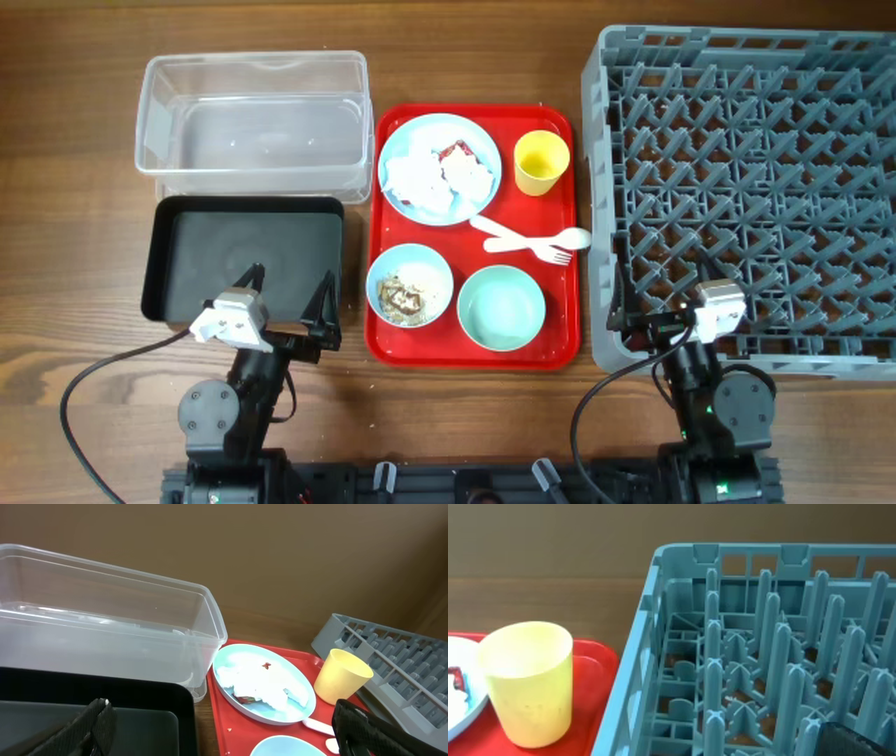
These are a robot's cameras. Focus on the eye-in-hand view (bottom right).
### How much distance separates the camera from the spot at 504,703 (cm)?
Depth: 29.9 cm.

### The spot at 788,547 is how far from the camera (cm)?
It's 46.2 cm away.

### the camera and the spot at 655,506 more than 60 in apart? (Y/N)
N

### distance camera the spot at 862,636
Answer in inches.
The depth is 12.9 in.

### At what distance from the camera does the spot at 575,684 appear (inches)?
16.0 in, roughly.

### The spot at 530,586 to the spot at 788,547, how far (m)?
Looks like 0.379 m.

